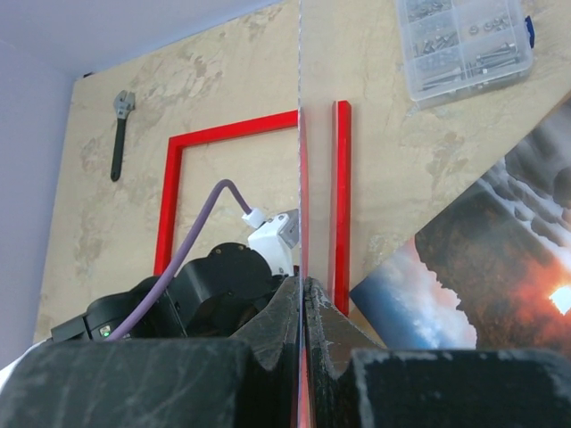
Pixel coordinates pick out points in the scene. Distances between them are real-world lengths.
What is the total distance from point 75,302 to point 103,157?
11.51 inches

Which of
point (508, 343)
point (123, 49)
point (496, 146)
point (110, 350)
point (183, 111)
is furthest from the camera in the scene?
point (123, 49)

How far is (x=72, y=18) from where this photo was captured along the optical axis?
745 mm

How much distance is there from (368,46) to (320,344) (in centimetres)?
54.6

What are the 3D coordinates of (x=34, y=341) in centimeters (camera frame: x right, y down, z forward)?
(-51.1, 26.1, 81.0)

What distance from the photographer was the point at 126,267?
70.8cm

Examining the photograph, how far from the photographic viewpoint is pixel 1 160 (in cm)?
80.2

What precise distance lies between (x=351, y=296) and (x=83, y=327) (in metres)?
0.30

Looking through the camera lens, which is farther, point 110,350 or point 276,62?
point 276,62

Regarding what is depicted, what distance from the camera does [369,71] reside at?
0.54 meters

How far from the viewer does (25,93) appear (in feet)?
2.79

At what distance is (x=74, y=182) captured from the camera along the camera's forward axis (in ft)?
2.77

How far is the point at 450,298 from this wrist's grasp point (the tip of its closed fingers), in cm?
33.4

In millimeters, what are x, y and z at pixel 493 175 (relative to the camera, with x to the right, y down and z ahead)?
(237, -44, 425)

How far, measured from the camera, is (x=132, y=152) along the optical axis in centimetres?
76.7

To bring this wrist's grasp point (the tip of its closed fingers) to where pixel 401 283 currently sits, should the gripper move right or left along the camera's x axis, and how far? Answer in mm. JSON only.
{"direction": "right", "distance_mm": 132}

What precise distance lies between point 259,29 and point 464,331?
560mm

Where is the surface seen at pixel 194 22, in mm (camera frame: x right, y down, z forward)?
(-169, -355, 731)

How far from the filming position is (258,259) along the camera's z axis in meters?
0.32

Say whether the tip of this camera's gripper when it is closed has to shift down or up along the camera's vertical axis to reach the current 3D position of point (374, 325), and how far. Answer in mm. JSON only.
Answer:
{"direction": "down", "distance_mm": 106}

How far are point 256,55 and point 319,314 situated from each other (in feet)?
2.05

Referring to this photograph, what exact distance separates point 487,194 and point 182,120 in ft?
1.72

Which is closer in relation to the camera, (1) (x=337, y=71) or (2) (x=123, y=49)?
(1) (x=337, y=71)

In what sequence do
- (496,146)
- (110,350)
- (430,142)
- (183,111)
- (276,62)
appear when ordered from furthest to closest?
1. (183,111)
2. (276,62)
3. (430,142)
4. (496,146)
5. (110,350)

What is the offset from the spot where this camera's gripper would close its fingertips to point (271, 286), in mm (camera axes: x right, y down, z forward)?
(-18, 30, 163)

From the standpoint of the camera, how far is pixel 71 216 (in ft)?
2.71

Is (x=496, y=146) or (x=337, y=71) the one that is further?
(x=337, y=71)
